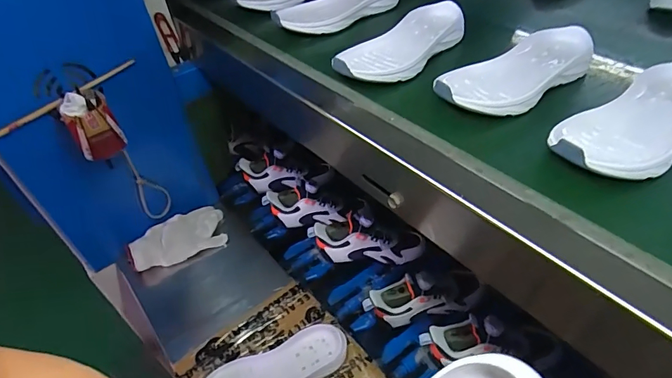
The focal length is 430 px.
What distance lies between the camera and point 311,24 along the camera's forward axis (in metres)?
0.623

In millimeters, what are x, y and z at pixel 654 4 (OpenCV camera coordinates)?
(440, -254, 599)

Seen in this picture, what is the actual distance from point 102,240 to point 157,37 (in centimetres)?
38.1

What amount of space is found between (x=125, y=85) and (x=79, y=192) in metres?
0.214

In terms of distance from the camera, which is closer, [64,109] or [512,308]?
[64,109]

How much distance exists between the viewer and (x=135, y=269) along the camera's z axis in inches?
31.89

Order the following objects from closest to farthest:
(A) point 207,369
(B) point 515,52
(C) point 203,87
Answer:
(B) point 515,52 → (A) point 207,369 → (C) point 203,87

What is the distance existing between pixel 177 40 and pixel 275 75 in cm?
27.9

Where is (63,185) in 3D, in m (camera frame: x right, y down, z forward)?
(-0.459, -0.006, 0.730)

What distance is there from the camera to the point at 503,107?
44.2cm

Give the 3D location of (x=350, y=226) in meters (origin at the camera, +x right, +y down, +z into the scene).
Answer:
(0.026, 0.068, 0.785)

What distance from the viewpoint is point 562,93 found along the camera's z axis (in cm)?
48.4

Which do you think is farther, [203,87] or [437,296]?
[203,87]

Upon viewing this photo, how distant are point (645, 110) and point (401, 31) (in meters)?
0.295

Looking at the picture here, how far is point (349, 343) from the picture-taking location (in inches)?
26.70

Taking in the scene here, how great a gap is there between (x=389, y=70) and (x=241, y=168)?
535 mm

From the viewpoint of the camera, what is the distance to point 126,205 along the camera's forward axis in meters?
0.796

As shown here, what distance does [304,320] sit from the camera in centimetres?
71.7

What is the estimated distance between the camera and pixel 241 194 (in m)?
0.998

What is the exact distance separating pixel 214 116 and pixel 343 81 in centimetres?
44.0

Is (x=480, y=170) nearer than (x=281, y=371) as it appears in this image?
Yes

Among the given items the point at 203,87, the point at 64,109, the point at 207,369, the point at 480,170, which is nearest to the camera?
the point at 480,170

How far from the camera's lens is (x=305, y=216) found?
2.876 feet
